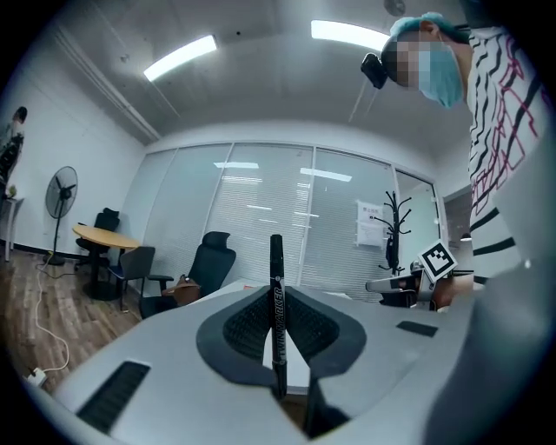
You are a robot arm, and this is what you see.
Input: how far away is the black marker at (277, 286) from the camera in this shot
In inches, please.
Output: 4.0 in
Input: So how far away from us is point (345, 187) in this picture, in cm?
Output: 137.4 cm
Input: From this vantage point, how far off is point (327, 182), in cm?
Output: 140.1 cm
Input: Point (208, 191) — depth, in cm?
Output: 149.3 cm
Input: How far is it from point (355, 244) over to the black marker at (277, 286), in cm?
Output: 139.4 cm
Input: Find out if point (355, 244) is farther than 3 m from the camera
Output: No
